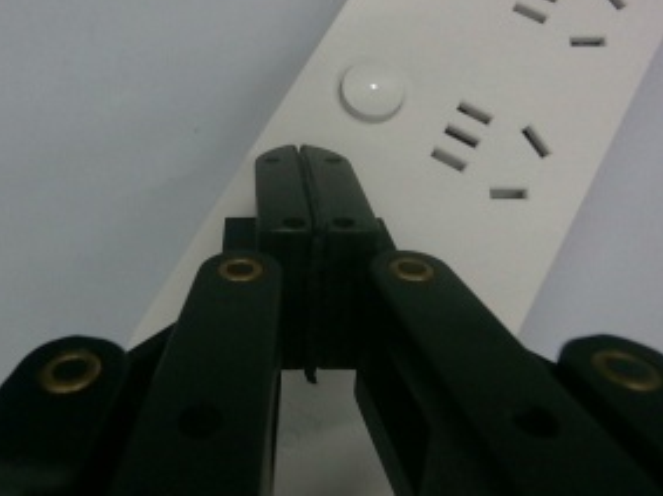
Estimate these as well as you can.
Operator: I need the width of the round button at pixel (373, 90). In meters, please. Number only.
Robot: 0.015
